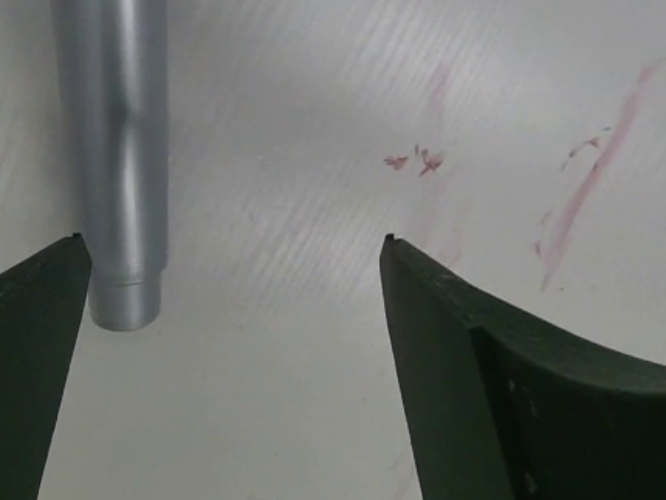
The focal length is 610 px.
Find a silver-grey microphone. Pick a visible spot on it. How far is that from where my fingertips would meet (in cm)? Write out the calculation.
Where the fingertips would meet: pixel (233, 252), depth ≈ 14.9 cm
Silver-grey microphone: pixel (109, 61), depth ≈ 17.1 cm
Forward = object depth − fingertip depth = 17.1 − 14.9 = 2.2 cm
Right of the fingertips ≈ -3.6 cm
Down from the fingertips ≈ -5.1 cm
Total distance = √(forward² + right² + down²) = √(2.2² + (-3.6)² + (-5.1)²) = 6.6 cm
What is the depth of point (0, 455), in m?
0.100
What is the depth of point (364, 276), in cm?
25.4
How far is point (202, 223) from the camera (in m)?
0.228
